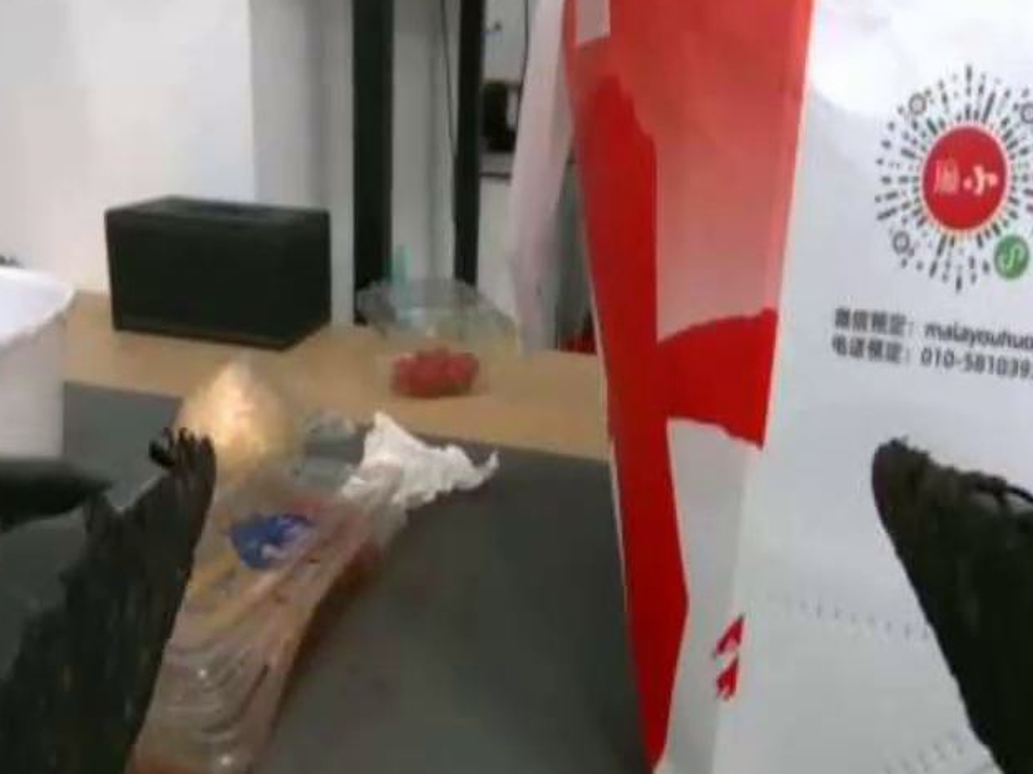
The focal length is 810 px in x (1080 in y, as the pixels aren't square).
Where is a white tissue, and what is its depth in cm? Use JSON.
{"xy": [426, 472], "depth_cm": 55.1}
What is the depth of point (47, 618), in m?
0.081
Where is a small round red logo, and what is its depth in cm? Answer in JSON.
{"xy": [966, 167], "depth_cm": 22.5}
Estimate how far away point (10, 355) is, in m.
0.455
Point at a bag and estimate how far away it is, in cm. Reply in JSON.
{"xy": [921, 131], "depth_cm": 22.6}
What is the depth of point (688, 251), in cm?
26.6
